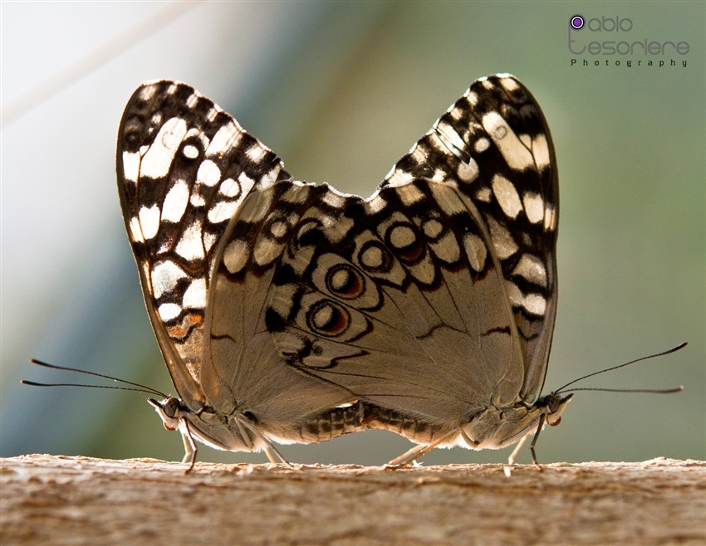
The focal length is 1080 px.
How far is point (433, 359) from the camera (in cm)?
11.9
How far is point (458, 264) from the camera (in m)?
0.118
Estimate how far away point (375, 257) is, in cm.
11.9
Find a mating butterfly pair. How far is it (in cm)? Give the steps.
Pixel: (346, 277)
Endpoints: (134, 251), (556, 300)
Apparent size = √((556 - 134)² + (300 - 251)²) = 425 px
Actual size ≈ 4.7 cm
Depth = focal length × actual size / apparent size = 1080 × 4.7 / 425 = 11.9 cm
